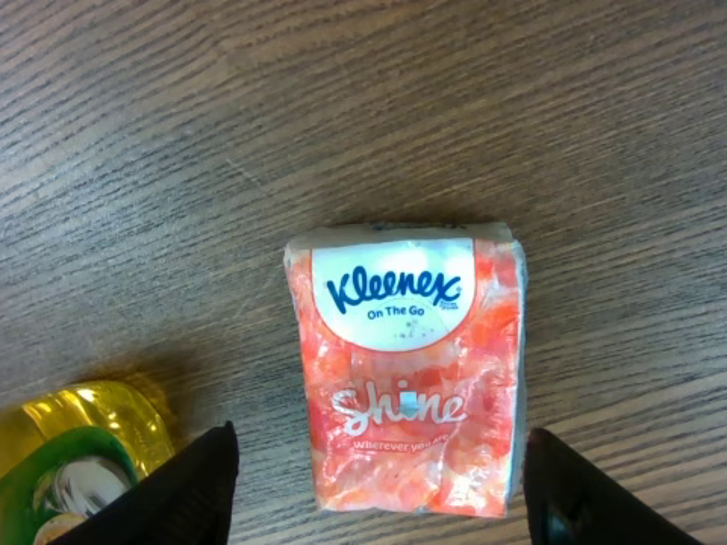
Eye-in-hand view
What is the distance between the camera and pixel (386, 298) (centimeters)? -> 11.1 cm.
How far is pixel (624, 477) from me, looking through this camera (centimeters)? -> 14.6 cm.
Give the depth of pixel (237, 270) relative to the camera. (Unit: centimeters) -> 14.4 cm.
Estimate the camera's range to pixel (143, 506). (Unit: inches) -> 2.5 in.
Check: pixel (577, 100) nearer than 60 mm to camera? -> No.
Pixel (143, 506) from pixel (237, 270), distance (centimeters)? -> 8.6 cm.
